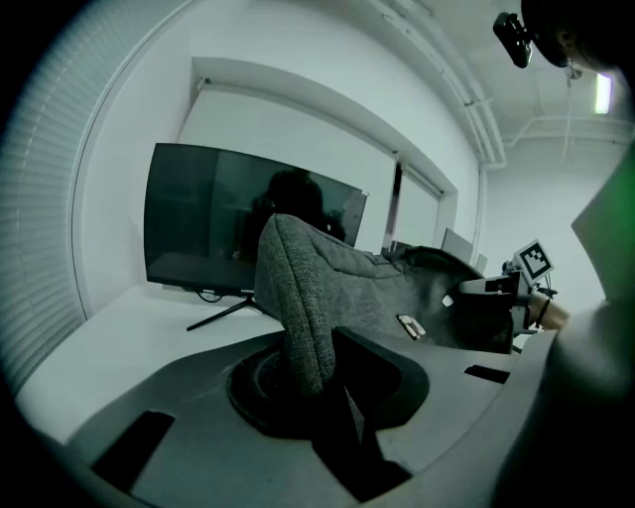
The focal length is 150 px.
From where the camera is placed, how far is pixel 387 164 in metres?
0.888

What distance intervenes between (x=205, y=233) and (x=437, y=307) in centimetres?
51.4

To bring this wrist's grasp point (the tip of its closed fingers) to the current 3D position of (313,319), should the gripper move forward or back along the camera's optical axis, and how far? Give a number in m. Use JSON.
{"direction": "back", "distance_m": 0.028}

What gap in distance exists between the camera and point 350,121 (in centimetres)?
70.5

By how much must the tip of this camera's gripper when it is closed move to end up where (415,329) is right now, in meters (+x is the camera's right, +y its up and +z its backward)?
(0.123, -0.052, -0.064)

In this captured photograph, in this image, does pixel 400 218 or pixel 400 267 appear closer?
pixel 400 267

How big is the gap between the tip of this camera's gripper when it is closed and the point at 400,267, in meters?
0.220

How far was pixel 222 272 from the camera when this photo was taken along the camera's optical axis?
355mm

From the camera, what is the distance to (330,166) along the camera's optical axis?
0.737m

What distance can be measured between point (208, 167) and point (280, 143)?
0.479 metres

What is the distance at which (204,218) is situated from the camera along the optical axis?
11.94 inches

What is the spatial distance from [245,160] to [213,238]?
0.205 m

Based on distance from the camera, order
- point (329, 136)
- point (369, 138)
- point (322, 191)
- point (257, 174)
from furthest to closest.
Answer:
1. point (369, 138)
2. point (329, 136)
3. point (322, 191)
4. point (257, 174)

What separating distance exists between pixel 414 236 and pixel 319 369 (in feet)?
4.729

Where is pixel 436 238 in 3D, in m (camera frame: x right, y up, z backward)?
(1.235, 0.162, -1.361)

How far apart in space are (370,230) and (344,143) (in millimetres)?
551

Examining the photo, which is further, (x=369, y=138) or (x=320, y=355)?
(x=369, y=138)

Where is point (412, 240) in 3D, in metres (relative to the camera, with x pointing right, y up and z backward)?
(0.823, 0.118, -1.213)

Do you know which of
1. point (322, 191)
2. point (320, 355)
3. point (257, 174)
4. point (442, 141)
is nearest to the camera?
point (320, 355)

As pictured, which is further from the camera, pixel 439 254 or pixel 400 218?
pixel 400 218

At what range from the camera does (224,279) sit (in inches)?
14.22

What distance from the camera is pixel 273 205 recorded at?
35.6cm

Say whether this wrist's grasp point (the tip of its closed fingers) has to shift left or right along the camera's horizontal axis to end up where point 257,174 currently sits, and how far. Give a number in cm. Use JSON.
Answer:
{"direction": "left", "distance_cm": 15.8}

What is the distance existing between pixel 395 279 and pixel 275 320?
38.5 cm

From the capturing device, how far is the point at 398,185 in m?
1.037

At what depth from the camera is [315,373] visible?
70 millimetres

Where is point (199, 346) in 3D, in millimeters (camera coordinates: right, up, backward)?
(-291, -226, -272)
